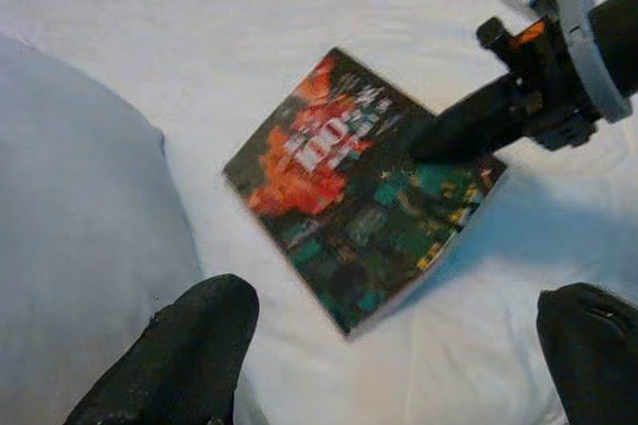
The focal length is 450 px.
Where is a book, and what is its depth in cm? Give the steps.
Pixel: (364, 219)
Edge pixels: (289, 259), (426, 110)
Apparent size = √((426 - 289)² + (259 - 110)²) = 202 px
True size ≈ 14.4 cm
Depth = focal length · true size / apparent size = 450 · 14.4 / 202 = 32.1 cm
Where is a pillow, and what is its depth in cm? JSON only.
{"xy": [96, 244], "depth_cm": 20.3}
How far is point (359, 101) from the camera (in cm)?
33.7
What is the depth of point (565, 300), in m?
0.091
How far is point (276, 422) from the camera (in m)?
0.275
